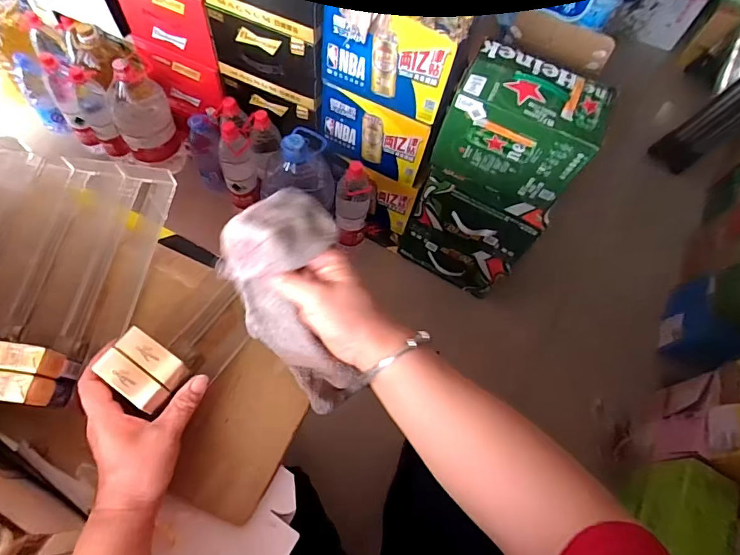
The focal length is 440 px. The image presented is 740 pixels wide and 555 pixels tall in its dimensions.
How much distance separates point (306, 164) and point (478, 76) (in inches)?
17.31

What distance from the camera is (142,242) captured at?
49.6 cm

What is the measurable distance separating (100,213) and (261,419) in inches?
12.28

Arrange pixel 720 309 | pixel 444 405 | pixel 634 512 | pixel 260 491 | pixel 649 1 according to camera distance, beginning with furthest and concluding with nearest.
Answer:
pixel 649 1 → pixel 720 309 → pixel 634 512 → pixel 260 491 → pixel 444 405

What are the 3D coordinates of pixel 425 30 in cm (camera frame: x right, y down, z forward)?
(10.0, -45.6, 82.3)

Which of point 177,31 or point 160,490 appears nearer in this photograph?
point 160,490

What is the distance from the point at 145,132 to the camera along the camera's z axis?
48.75 inches

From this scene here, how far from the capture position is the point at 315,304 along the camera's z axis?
0.342 meters

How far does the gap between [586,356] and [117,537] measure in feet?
4.168

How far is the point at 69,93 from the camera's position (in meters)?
1.162

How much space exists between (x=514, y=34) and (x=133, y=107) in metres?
1.043

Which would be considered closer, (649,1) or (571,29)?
(571,29)

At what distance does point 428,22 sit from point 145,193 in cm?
60.0

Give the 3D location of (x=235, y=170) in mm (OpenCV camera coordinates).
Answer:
(-367, -289, 1169)

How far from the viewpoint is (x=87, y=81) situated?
1.145m

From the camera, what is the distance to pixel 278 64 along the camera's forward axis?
98.5cm

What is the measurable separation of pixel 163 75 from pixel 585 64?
1103 mm

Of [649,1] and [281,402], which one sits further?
[649,1]

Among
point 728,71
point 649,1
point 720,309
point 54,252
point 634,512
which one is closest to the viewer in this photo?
point 54,252

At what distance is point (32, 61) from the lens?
1234 mm

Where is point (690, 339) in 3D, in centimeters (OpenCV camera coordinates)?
(81.0, 15.9, 117.6)

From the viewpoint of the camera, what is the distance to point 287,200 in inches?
14.74

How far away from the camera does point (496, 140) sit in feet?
2.905
